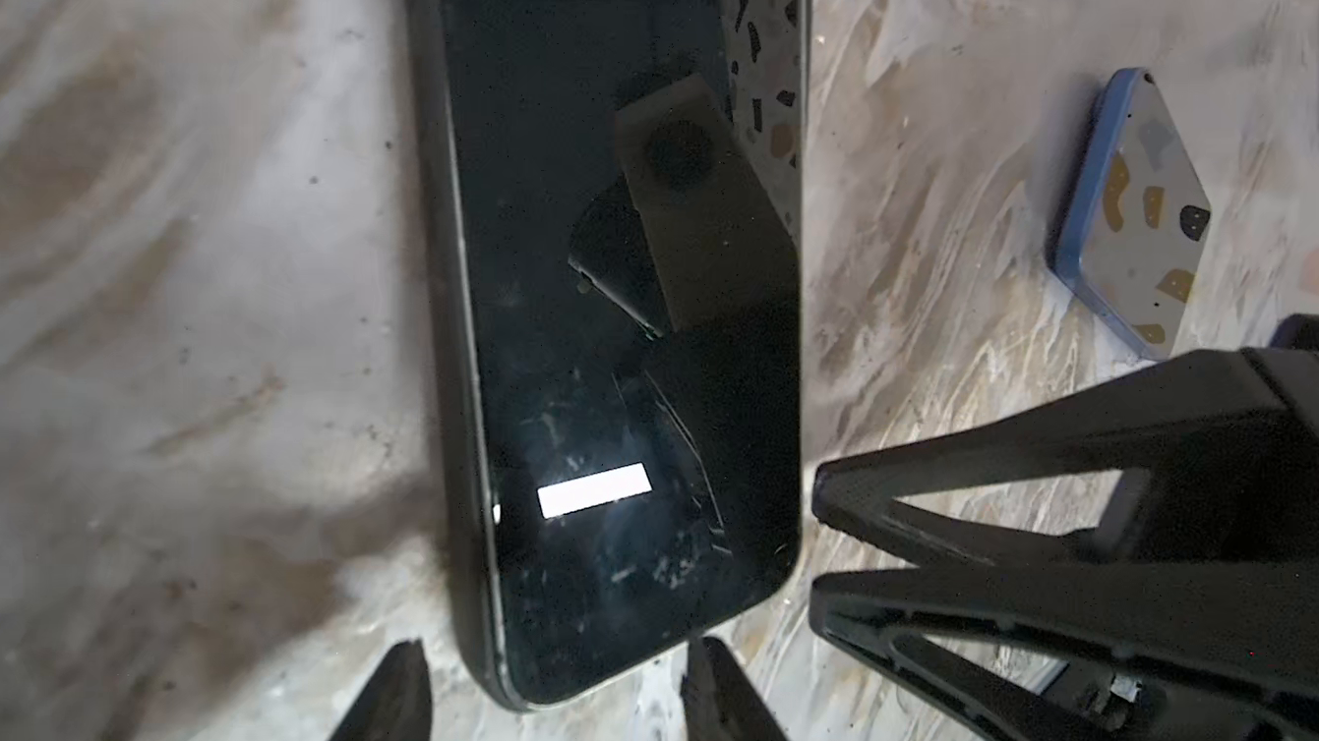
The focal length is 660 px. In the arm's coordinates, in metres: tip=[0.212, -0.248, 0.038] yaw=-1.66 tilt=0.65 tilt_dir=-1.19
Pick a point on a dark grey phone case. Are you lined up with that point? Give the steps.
Dark grey phone case: at (460, 408)
Where the gripper would land, going straight down: (485, 609)
Gap right in the image ≈ -0.002 m
Gap up in the image ≈ 0.033 m
Image right, in the arm's axes = (cos(yaw), sin(yaw)) = (cos(-1.66), sin(-1.66)) = (-0.089, -0.996)
Image up, in the arm's axes = (-sin(yaw), cos(yaw)) = (0.996, -0.089)
Move = gap right * image right + gap up * image up = -0.002 * (-0.089, -0.996) + 0.033 * (0.996, -0.089) = (0.033, -0.001) m
New position = tip + move = (0.212, -0.248) + (0.033, -0.001) = (0.245, -0.249) m
Distance to move = sqrt(0.033^2 + (-0.001)^2) = 0.033 m
Lined up (within 0.02 m)? 0.033 >= 0.02, so no
